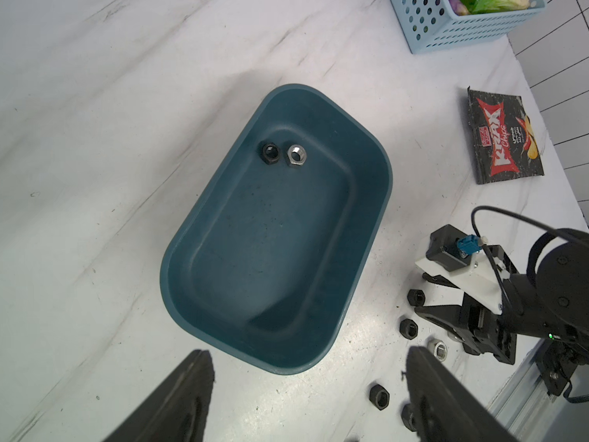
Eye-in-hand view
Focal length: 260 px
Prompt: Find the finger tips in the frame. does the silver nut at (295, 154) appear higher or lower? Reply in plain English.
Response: In the frame, the silver nut at (295, 154) appears higher than the finger tips.

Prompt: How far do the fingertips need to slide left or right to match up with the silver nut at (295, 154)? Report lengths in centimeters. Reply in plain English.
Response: Maybe 0.7 cm to the left.

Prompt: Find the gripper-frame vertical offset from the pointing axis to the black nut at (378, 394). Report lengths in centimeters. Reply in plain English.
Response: Move 23.1 cm down.

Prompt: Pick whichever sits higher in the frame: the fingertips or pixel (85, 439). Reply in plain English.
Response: In the frame, the fingertips appear higher than pixel (85, 439).

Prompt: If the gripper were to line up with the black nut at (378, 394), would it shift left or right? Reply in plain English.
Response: From what I can see, right.

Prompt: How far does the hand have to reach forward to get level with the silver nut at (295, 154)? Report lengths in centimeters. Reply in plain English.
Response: Approx. 25.2 cm.

